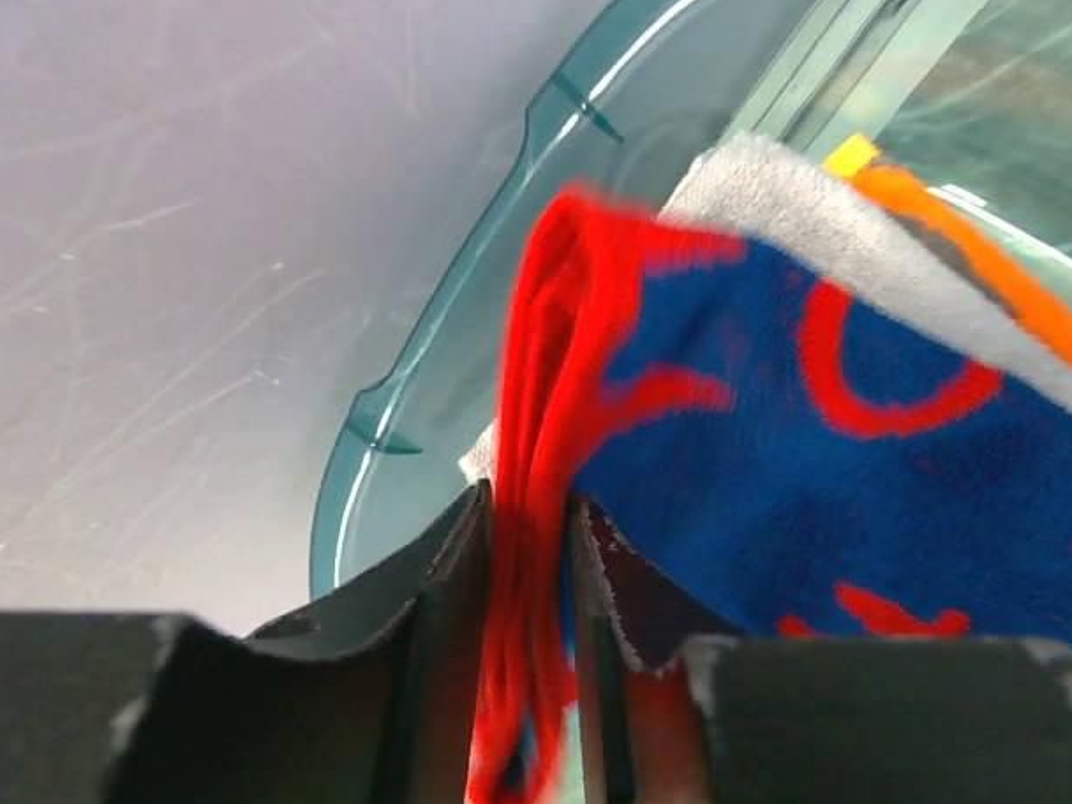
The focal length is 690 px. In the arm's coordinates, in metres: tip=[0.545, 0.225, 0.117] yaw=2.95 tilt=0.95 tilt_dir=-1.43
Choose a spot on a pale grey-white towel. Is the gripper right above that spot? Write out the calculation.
Pale grey-white towel: at (826, 226)
Going straight down, the gripper lands at: (530, 504)
Offset right in the image ≈ 0.056 m
Offset up in the image ≈ 0.065 m
Image right, in the arm's axes = (cos(yaw), sin(yaw)) = (cos(2.95), sin(2.95)) = (-0.982, 0.190)
Image up, in the arm's axes = (-sin(yaw), cos(yaw)) = (-0.190, -0.982)
Move = offset right × image right + offset up × image up = 0.056 × (-0.982, 0.190) + 0.065 × (-0.190, -0.982) = (-0.067, -0.053) m
Target = tip + move = (0.545, 0.225) + (-0.067, -0.053) = (0.478, 0.172) m
Length of the move = √((-0.067)² + (-0.053)²) = 0.085 m
Lined up (within 0.02 m)? 0.085 ≥ 0.02, so no
